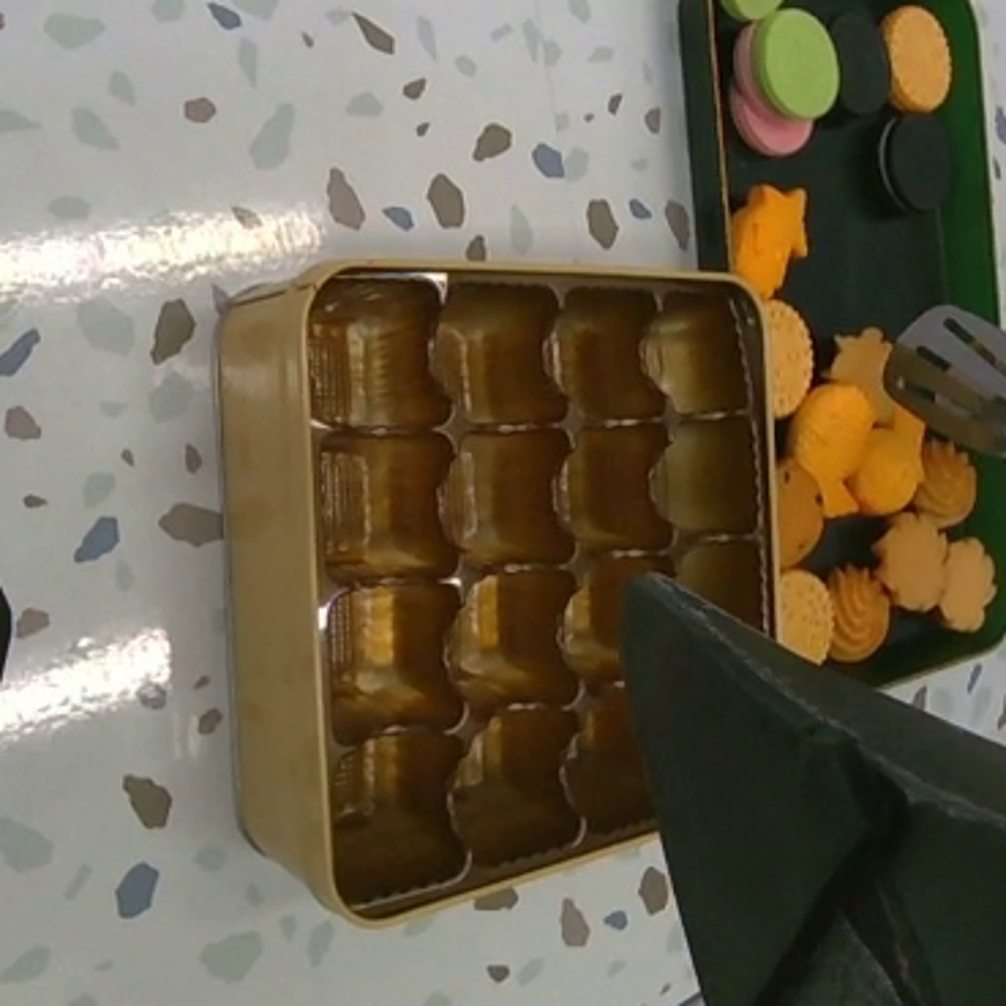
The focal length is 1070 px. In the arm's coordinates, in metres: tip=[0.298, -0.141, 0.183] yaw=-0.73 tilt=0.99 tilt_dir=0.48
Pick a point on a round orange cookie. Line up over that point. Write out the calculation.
Round orange cookie: at (860, 601)
Going straight down, the gripper lands at: (42, 535)
Error right in the image ≈ 0.335 m
Error up in the image ≈ -0.036 m
Image right, in the arm's axes = (cos(yaw), sin(yaw)) = (cos(-0.73), sin(-0.73)) = (0.745, -0.667)
Image up, in the arm's axes = (-sin(yaw), cos(yaw)) = (0.667, 0.745)
Move = error right · image right + error up · image up = 0.335 · (0.745, -0.667) + (-0.036) · (0.667, 0.745) = (0.226, -0.250) m
Target = tip + move = (0.298, -0.141) + (0.226, -0.250) = (0.524, -0.391) m
Length of the move = √(0.226² + (-0.250)²) = 0.337 m
Lined up already (within 0.02 m)? 0.337 ≥ 0.02, so no
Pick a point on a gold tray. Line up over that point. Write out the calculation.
Gold tray: at (467, 448)
Going straight down, the gripper lands at: (42, 535)
Error right in the image ≈ 0.120 m
Error up in the image ≈ 0.025 m
Image right, in the arm's axes = (cos(yaw), sin(yaw)) = (cos(-0.73), sin(-0.73)) = (0.745, -0.667)
Image up, in the arm's axes = (-sin(yaw), cos(yaw)) = (0.667, 0.745)
Move = error right · image right + error up · image up = 0.120 · (0.745, -0.667) + 0.025 · (0.667, 0.745) = (0.106, -0.061) m
Target = tip + move = (0.298, -0.141) + (0.106, -0.061) = (0.404, -0.202) m
Length of the move = √(0.106² + (-0.061)²) = 0.122 m
Lined up already (within 0.02 m)? 0.122 ≥ 0.02, so no
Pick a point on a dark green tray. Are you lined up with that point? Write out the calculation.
Dark green tray: at (879, 265)
Going straight down, the gripper lands at: (42, 535)
Error right in the image ≈ 0.372 m
Error up in the image ≈ 0.114 m
Image right, in the arm's axes = (cos(yaw), sin(yaw)) = (cos(-0.73), sin(-0.73)) = (0.745, -0.667)
Image up, in the arm's axes = (-sin(yaw), cos(yaw)) = (0.667, 0.745)
Move = error right · image right + error up · image up = 0.372 · (0.745, -0.667) + 0.114 · (0.667, 0.745) = (0.353, -0.163) m
Target = tip + move = (0.298, -0.141) + (0.353, -0.163) = (0.651, -0.304) m
Length of the move = √(0.353² + (-0.163)²) = 0.389 m
Lined up (within 0.02 m)? 0.389 ≥ 0.02, so no
